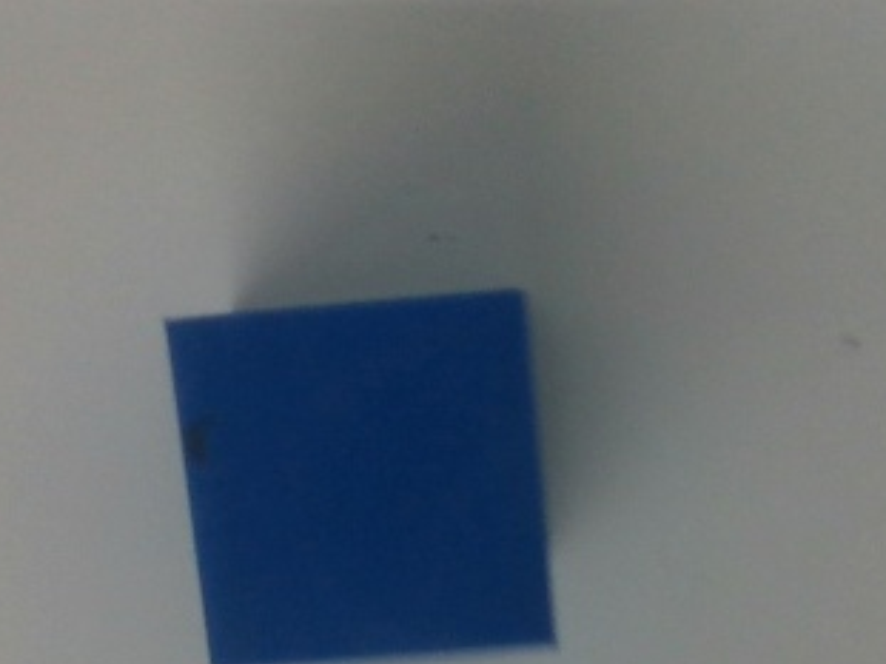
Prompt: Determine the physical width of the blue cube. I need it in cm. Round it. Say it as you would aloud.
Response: Five centimetres

